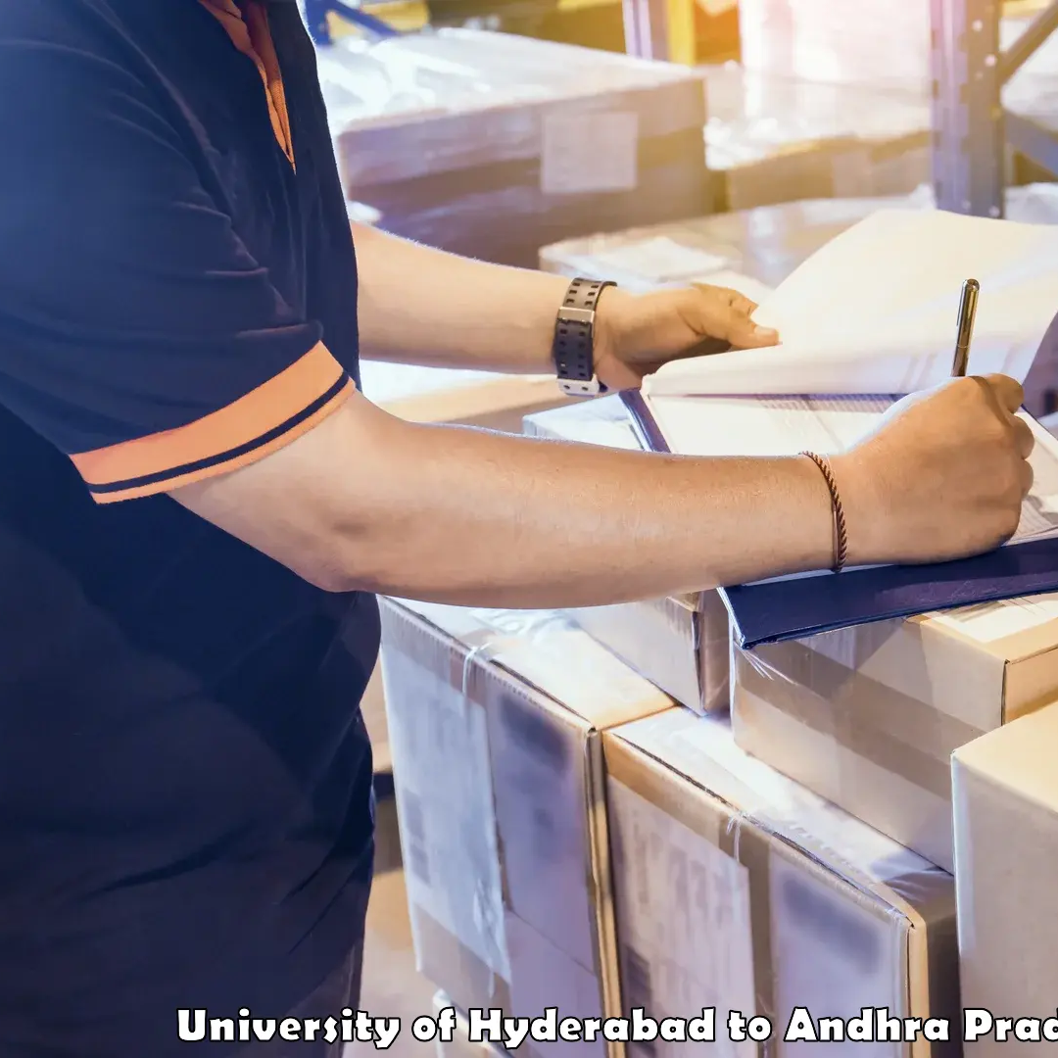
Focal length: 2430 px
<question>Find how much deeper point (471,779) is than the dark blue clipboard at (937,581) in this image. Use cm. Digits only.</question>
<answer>31.8</answer>
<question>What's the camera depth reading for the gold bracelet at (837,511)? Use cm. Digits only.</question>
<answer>116.1</answer>
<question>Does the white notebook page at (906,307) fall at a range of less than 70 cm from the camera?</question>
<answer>no</answer>
